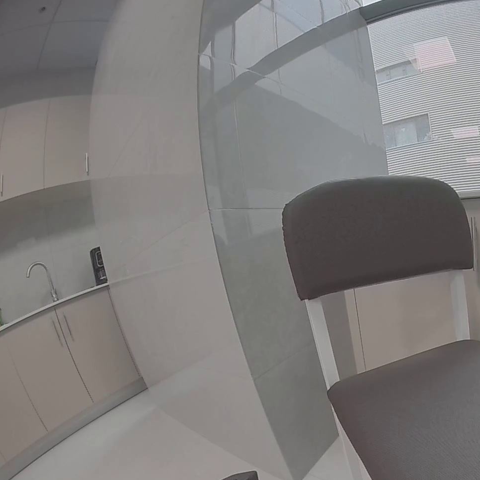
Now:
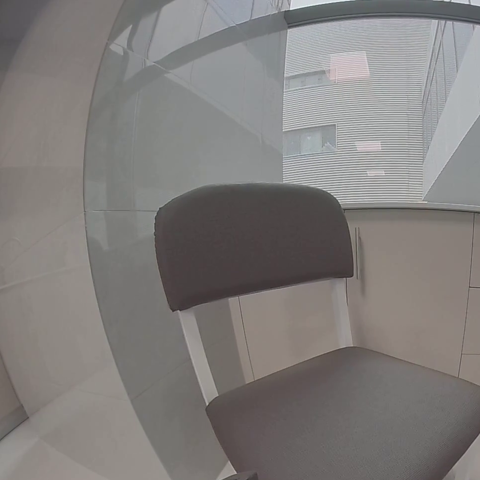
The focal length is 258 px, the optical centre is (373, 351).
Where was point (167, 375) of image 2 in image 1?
[287, 359]
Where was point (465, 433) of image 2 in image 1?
out of view
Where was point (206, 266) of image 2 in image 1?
[334, 258]
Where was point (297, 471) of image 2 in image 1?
[422, 460]
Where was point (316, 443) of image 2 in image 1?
[441, 434]
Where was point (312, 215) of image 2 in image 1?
[431, 207]
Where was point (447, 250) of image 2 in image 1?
out of view
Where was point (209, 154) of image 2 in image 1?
[318, 153]
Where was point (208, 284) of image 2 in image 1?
[336, 275]
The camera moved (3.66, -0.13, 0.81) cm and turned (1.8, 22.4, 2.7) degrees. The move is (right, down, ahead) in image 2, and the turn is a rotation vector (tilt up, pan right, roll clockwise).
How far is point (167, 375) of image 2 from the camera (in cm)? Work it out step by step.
Match in image 1: (287, 359)
Lens distortion: too large to triangulate
Estimated depth ≈ 54.6 cm
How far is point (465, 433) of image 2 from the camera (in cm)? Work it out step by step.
Match in image 1: out of view, so can't triangulate
Estimated depth ≈ 32.2 cm
